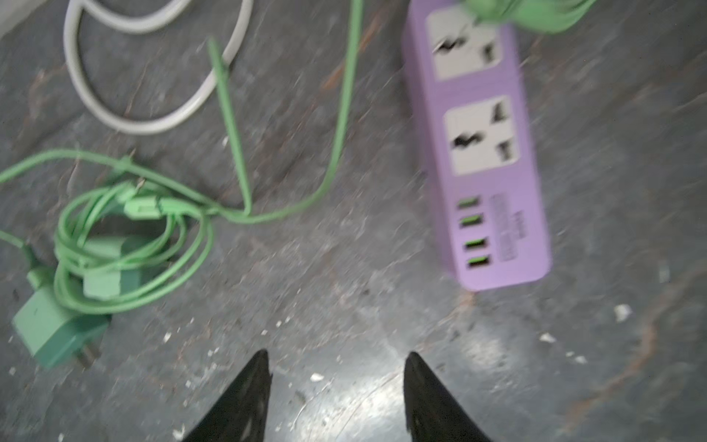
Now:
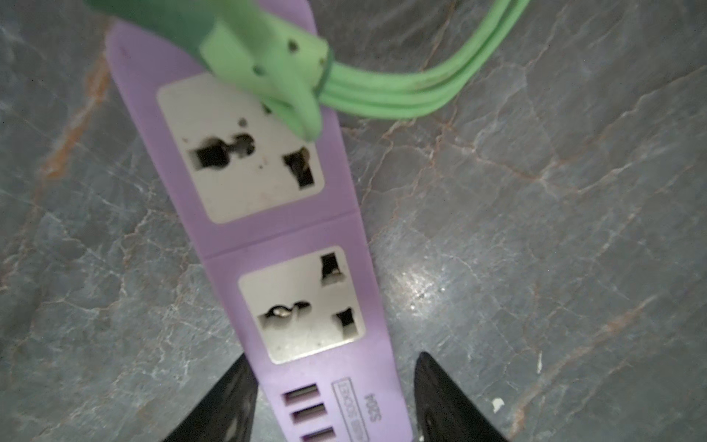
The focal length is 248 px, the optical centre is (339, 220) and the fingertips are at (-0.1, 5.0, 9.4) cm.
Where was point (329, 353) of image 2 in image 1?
[492, 172]
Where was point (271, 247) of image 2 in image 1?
[466, 96]
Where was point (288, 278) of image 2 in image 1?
[472, 117]
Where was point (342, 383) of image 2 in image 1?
[498, 198]
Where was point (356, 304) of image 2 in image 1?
[514, 136]
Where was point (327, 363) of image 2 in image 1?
[489, 179]
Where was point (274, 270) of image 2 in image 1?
[465, 109]
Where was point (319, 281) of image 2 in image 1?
[490, 120]
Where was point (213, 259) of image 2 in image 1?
[432, 101]
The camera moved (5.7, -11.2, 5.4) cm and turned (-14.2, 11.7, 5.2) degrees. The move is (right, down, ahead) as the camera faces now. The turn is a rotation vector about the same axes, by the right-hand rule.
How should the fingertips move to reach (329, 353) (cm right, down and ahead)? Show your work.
In image 1: (492, 172)
Lens distortion: small
With the camera's turn undone = (492, 172) rotated by (14.2, -11.7, -5.2) degrees = (431, 100)
Disparity in y = 100 - 353 = -253 px
Pixels from centre = 100 - 220 = -120 px
Depth = (focal length * move down - pixels from centre * move ahead) / disparity = (248 * (-11.2) - (-120) * 5.4) / (-253) = (-2777.6 - (-648)) / (-253) = -2129.6 / (-253) = 8.4 cm
Right of the camera: about -0.3 cm
Down from the camera: about 4.3 cm
Offset = (right, down, depth) - fingertips = (-0.3, 4.3, 8.4) - (-0.1, 5.0, 9.4) = (-0.2, -0.7, -1.0) cm
Would closing now pinch that exact spot? maybe
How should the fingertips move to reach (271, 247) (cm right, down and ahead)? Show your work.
In image 1: (466, 96)
Lens distortion: small
With the camera's turn undone = (466, 96) rotated by (14.2, -11.7, -5.2) degrees = (408, 11)
Disparity in y = 11 - 247 = -236 px
Pixels from centre = 11 - 220 = -209 px
Depth = (focal length * move down - pixels from centre * move ahead) / disparity = (248 * (-11.2) - (-209) * 5.4) / (-236) = (-2777.6 - (-1128.6)) / (-236) = -1649 / (-236) = 7.0 cm
Right of the camera = (x - centre x) * depth / focal length = (271 - 339) * 7.0 / 248 = -1.9 cm
Down from the camera = (y - centre y) * depth / focal length = (247 - 220) * 7.0 / 248 = 0.8 cm
Offset = (right, down, depth) - fingertips = (-1.9, 0.8, 7.0) - (-0.1, 5.0, 9.4) = (-1.8, -4.2, -2.4) cm
Would closing now pinch that exact spot? no
